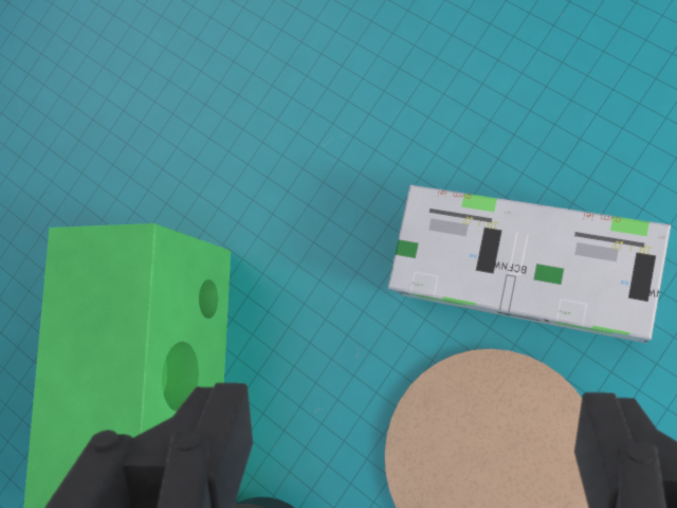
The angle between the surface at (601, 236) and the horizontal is 0°.
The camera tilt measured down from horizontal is 69°.
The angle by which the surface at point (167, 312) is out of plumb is 0°.
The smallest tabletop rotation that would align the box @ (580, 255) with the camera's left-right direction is 13°.
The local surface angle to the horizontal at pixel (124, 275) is 0°.
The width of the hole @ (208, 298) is 1.8 centimetres.
